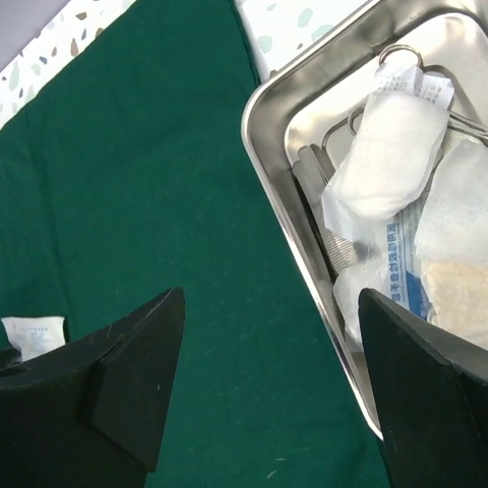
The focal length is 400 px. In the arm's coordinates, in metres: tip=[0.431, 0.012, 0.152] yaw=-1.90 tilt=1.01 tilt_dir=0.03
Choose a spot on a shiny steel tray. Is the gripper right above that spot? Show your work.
Shiny steel tray: pixel (477, 41)
Spot straight below the gripper: (357, 286)
Error right in the image ≈ 0.067 m
Error up in the image ≈ 0.143 m
Image right, in the arm's axes = (cos(yaw), sin(yaw)) = (cos(-1.90), sin(-1.90)) = (-0.323, -0.946)
Image up, in the arm's axes = (-sin(yaw), cos(yaw)) = (0.946, -0.323)
Move = error right × image right + error up × image up = 0.067 × (-0.323, -0.946) + 0.143 × (0.946, -0.323) = (0.114, -0.110) m
Goal = tip + move = (0.431, 0.012) + (0.114, -0.110) = (0.545, -0.098) m
Distance to move = √(0.114² + (-0.110)²) = 0.158 m
Lined up (within 0.02 m)? 0.158 ≥ 0.02, so no
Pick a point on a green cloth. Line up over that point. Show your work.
Green cloth: pixel (118, 193)
Spot straight below the gripper: (357, 286)
Error right in the image ≈ -0.237 m
Error up in the image ≈ 0.081 m
Image right, in the arm's axes = (cos(yaw), sin(yaw)) = (cos(-1.90), sin(-1.90)) = (-0.323, -0.946)
Image up, in the arm's axes = (-sin(yaw), cos(yaw)) = (0.946, -0.323)
Move = error right × image right + error up × image up = -0.237 × (-0.323, -0.946) + 0.081 × (0.946, -0.323) = (0.153, 0.198) m
Goal = tip + move = (0.431, 0.012) + (0.153, 0.198) = (0.584, 0.210) m
Distance to move = √(0.153² + 0.198²) = 0.250 m
Lined up before the move (within 0.02 m)? 0.250 ≥ 0.02, so no
